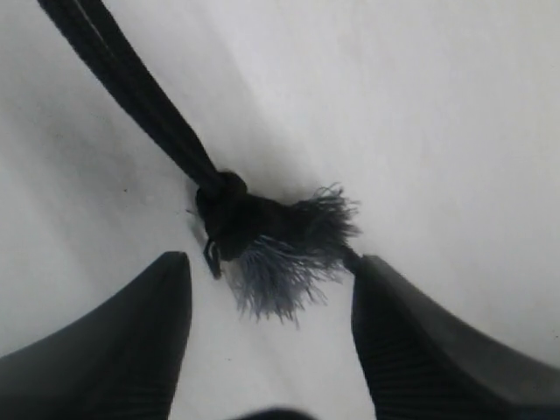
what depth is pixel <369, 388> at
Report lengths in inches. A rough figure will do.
4 in.
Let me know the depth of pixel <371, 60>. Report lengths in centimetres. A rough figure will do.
17 cm.
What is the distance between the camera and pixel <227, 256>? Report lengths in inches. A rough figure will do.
6 in.
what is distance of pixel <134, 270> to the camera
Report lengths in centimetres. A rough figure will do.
17 cm.
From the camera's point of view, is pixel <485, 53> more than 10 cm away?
Yes.
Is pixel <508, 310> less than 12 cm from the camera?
No.
